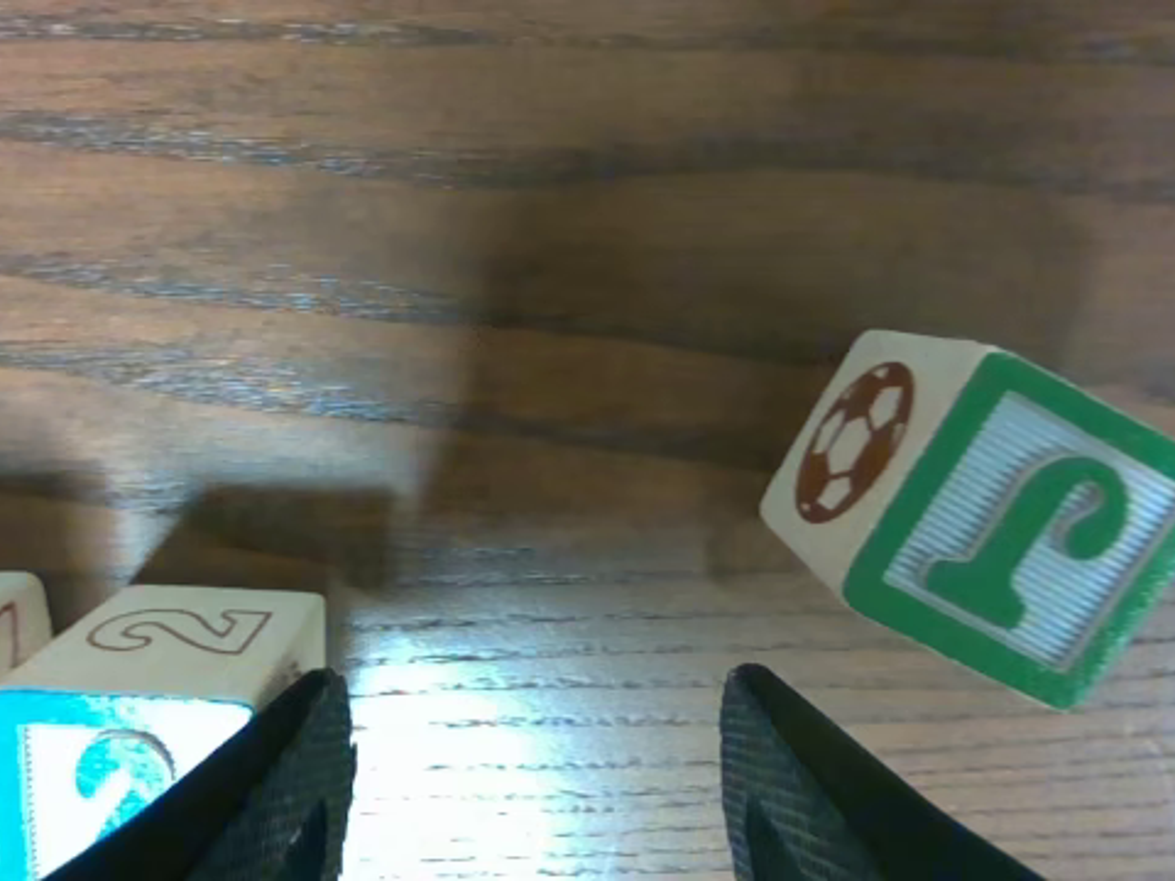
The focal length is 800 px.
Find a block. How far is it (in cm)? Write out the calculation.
Pixel: (995, 512)
Edge pixels: (916, 640), (1059, 381)
Size in the image = sqrt((1059 - 916)^2 + (640 - 381)^2) = 296 px
Real size ≈ 2.9 cm
Distance = focal length * real size / size in the image = 800 * 2.9 / 296 = 7.8 cm
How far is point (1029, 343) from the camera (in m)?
0.11
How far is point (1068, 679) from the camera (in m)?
0.08
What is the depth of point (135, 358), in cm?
10.7
